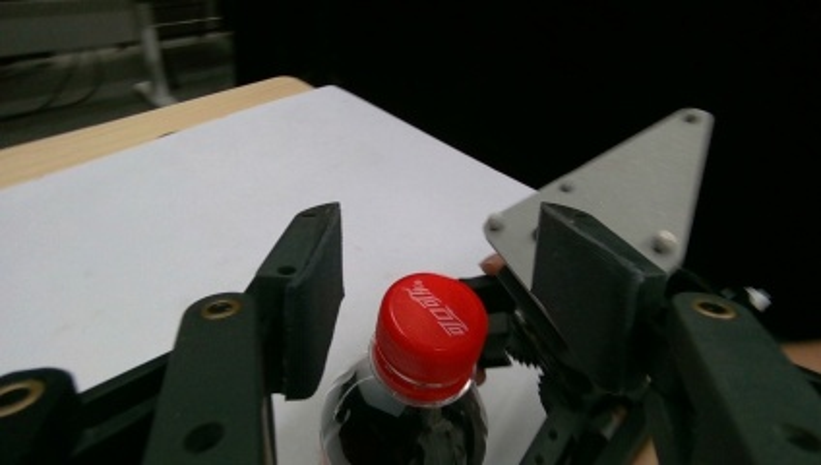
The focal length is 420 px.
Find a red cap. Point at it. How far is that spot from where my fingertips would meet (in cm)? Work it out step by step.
Where the fingertips would meet: at (448, 240), depth ≈ 11.2 cm
Red cap: at (442, 351), depth ≈ 12.7 cm
Ahead = object depth - fingertip depth = 12.7 - 11.2 = 1.5 cm
Right of the fingertips ≈ 0.0 cm
Down from the fingertips ≈ 3.4 cm
Distance = sqrt(ahead^2 + right^2 + down^2) = sqrt(1.5^2 + 0.0^2 + 3.4^2) = 3.7 cm
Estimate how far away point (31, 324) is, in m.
0.29
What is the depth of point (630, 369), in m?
0.08
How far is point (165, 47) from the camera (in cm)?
200.8
